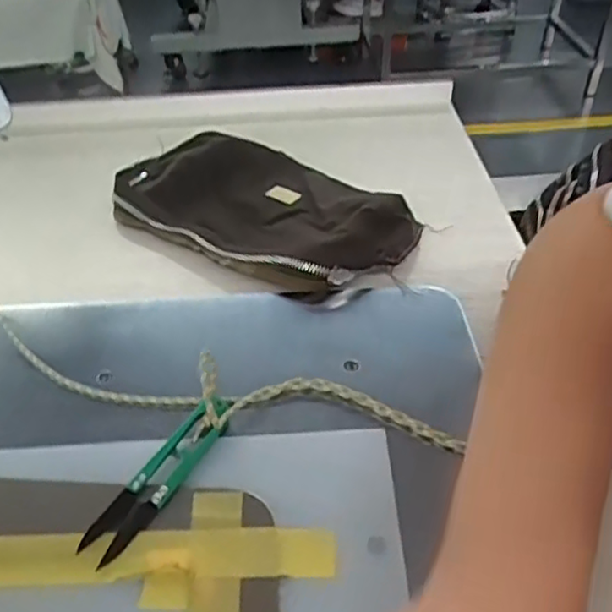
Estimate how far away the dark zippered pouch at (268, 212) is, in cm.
54.4
